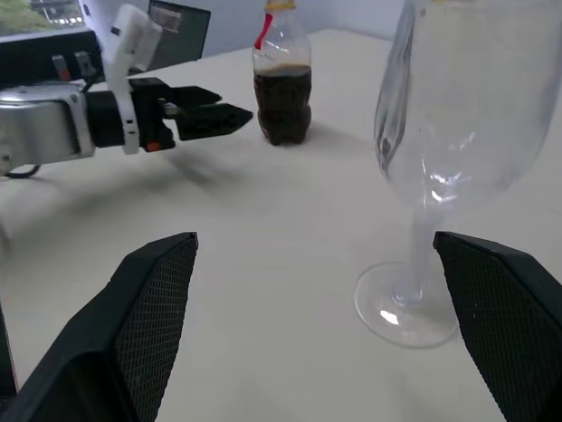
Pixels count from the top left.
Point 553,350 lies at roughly 6.1 cm from the camera.
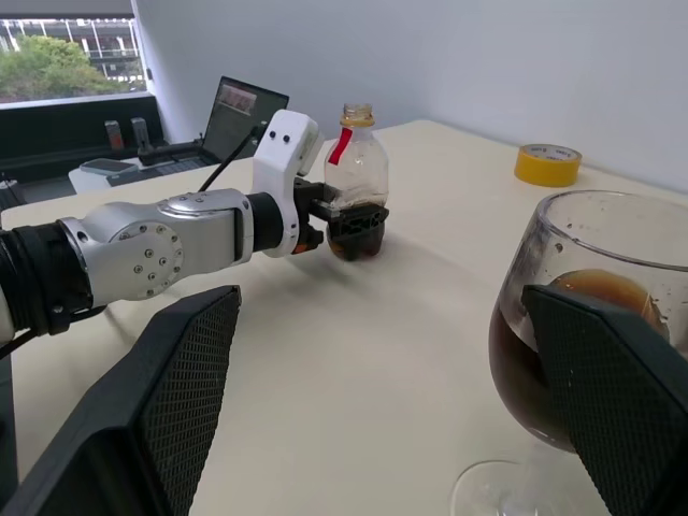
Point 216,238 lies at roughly 31.6 cm from the camera.
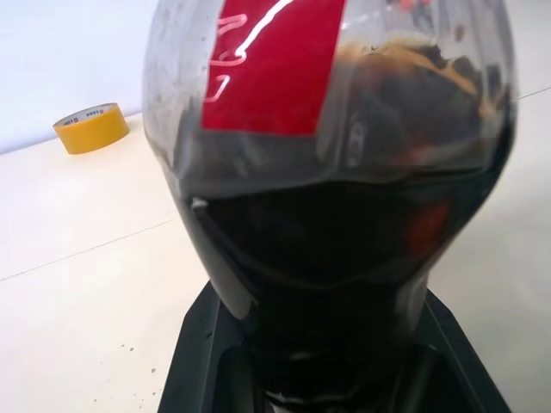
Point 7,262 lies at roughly 24.6 cm from the camera.
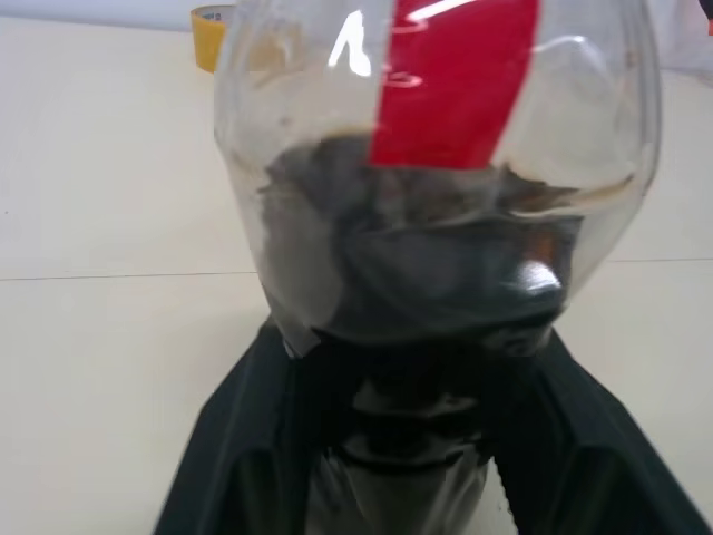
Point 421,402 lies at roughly 6.6 cm from the camera.
